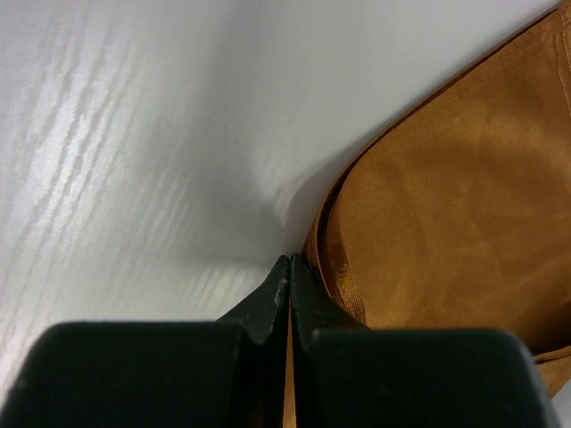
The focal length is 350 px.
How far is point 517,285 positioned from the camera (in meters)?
0.190

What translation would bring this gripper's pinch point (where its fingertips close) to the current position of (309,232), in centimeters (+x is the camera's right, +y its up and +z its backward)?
(1.0, 1.2, -0.1)

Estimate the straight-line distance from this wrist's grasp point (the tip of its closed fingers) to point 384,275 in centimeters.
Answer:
4.9

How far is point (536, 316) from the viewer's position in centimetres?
20.3

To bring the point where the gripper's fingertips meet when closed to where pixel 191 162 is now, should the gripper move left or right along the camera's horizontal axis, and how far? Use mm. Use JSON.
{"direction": "left", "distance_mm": 33}

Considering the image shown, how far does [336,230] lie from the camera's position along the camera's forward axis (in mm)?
149

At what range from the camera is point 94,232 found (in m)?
0.124

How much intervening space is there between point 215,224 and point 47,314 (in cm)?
7.2

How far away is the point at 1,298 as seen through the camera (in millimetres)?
124

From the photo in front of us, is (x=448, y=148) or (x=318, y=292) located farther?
(x=448, y=148)

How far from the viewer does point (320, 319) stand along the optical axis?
0.081 metres

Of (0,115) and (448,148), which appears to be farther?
(448,148)

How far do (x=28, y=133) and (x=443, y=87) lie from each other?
0.484ft

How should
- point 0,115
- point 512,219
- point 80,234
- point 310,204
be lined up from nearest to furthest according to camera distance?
point 0,115, point 80,234, point 310,204, point 512,219

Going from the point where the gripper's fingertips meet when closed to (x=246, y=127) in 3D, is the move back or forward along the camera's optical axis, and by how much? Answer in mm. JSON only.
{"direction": "back", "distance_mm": 25}

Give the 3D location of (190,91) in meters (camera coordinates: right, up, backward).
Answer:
(-0.033, 0.041, -0.114)

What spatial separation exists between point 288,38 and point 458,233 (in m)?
0.116

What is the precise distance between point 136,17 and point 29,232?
7.9 centimetres

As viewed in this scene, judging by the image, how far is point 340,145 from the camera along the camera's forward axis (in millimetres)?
137

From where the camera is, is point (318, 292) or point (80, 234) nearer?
point (318, 292)

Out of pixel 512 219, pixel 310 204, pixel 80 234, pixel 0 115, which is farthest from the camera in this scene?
pixel 512 219

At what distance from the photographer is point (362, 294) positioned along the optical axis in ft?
0.537

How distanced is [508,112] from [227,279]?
0.459 ft

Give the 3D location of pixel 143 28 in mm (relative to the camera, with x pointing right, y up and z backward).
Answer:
(-44, 56, -103)

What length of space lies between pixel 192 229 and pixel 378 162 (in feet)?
0.258

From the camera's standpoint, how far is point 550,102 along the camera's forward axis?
15.1 cm

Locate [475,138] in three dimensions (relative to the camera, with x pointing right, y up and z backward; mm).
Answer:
(79, 33, -149)
